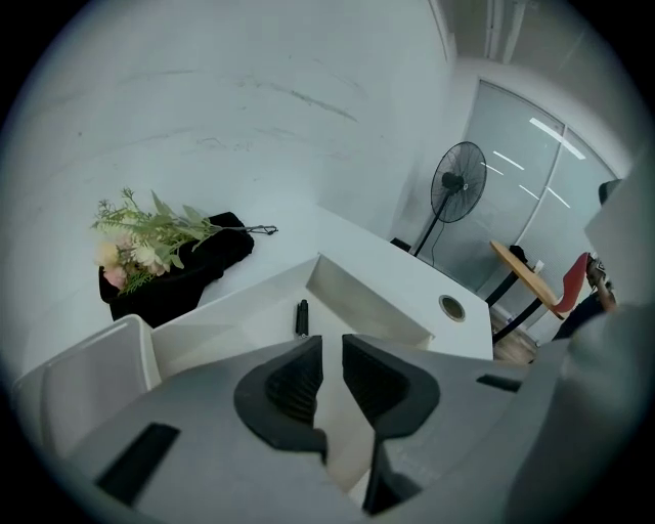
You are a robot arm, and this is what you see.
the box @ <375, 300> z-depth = 169 mm
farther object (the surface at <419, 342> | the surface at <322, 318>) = The surface at <322, 318>
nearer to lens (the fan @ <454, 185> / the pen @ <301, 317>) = The pen
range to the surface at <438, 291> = 289 mm
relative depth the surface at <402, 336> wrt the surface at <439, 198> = -1276 mm
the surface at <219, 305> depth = 123 mm
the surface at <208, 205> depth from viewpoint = 271 mm
